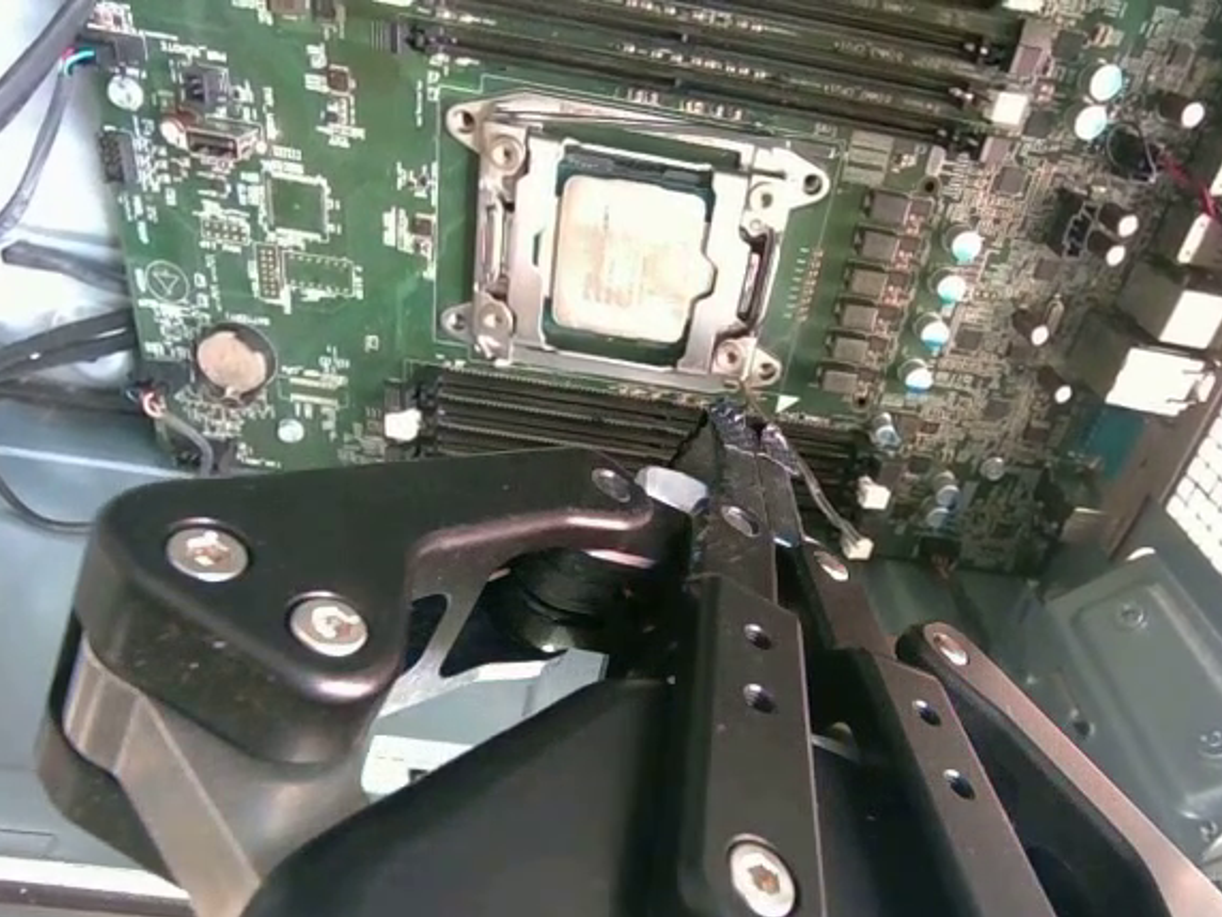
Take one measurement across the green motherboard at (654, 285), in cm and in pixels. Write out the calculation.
Physical span ~ 28.9 cm
Edge pixels: (133, 285), (1124, 285)
Span in pixels = 1124 - 133 = 991 px
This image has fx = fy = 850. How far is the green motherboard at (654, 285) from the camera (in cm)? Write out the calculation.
Distance = focal length * physical span / span in pixels = 850 * 28.9 / 991 = 24.8 cm
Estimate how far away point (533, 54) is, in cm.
21.1
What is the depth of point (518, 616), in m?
0.11
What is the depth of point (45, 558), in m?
0.23
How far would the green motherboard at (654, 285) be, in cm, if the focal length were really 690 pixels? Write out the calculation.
Distance = focal length * physical span / span in pixels = 690 * 28.9 / 991 = 20.1 cm
